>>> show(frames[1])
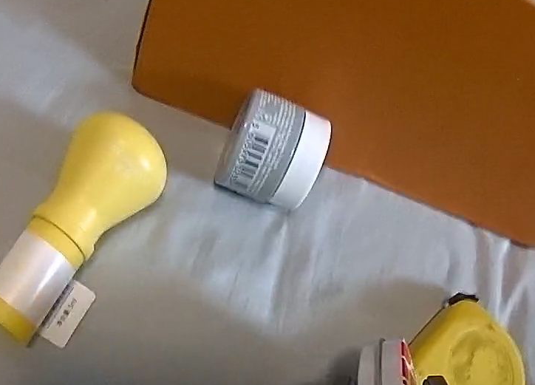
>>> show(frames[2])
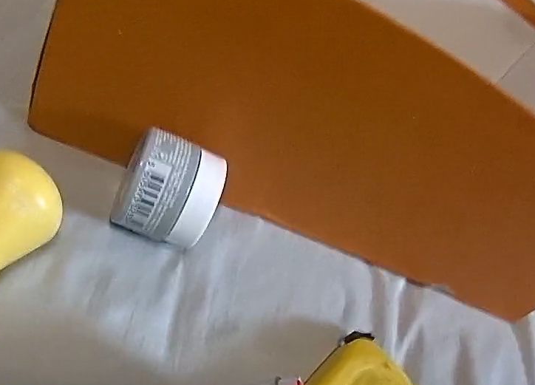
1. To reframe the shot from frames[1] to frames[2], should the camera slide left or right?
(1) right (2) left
(1)
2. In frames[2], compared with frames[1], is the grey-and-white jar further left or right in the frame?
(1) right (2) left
(2)
